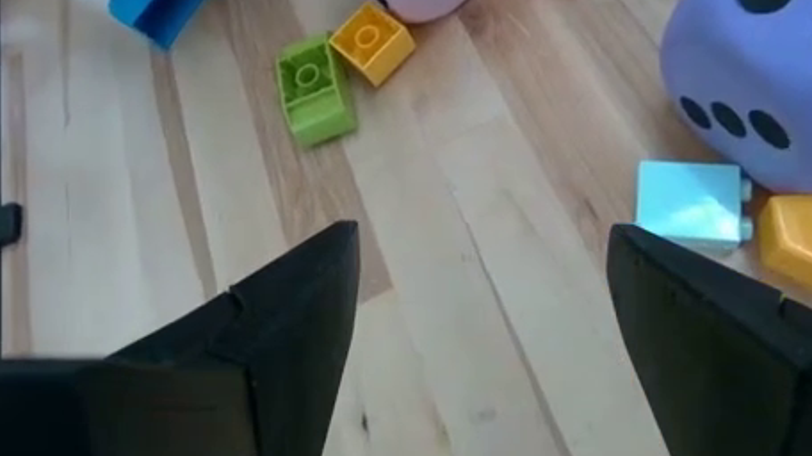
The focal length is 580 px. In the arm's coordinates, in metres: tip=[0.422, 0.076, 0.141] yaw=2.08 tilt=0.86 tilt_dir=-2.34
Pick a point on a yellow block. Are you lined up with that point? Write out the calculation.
Yellow block: at (373, 43)
Where the gripper would land if lowered vertically: (575, 344)
Gap right in the image ≈ -0.086 m
Gap up in the image ≈ 0.150 m
Image right, in the arm's axes = (cos(yaw), sin(yaw)) = (cos(2.08), sin(2.08)) = (-0.487, 0.873)
Image up, in the arm's axes = (-sin(yaw), cos(yaw)) = (-0.873, -0.487)
Move = gap right × image right + gap up × image up = -0.086 × (-0.487, 0.873) + 0.150 × (-0.873, -0.487) = (-0.089, -0.148) m
Goal = tip + move = (0.422, 0.076) + (-0.089, -0.148) = (0.333, -0.072) m
Length of the move = √((-0.089)² + (-0.148)²) = 0.173 m
Lined up (within 0.02 m)? 0.173 ≥ 0.02, so no
